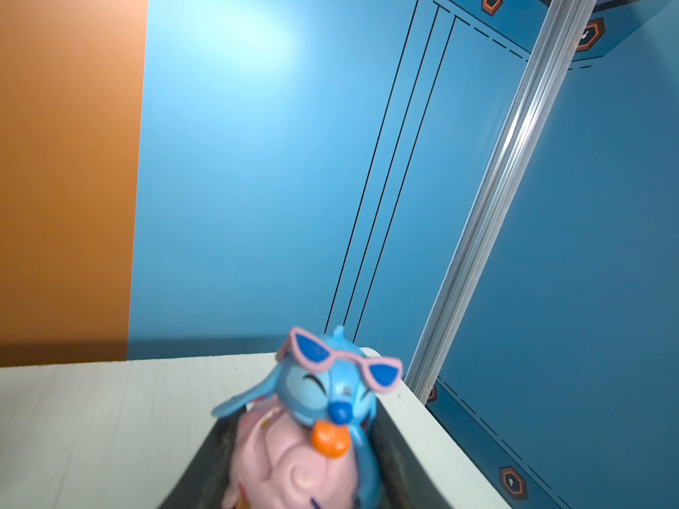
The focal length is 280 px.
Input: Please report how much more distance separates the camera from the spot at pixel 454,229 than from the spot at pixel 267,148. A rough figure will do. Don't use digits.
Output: Two hundred twenty-six millimetres
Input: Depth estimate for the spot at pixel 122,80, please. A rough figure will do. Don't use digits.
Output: Two hundred seventy-seven millimetres
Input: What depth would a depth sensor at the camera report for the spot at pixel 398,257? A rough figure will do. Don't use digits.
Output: Five hundred fifty-eight millimetres
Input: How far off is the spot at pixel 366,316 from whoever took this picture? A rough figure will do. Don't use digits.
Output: Five hundred seventy-eight millimetres
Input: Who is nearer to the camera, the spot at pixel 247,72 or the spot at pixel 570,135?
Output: The spot at pixel 247,72
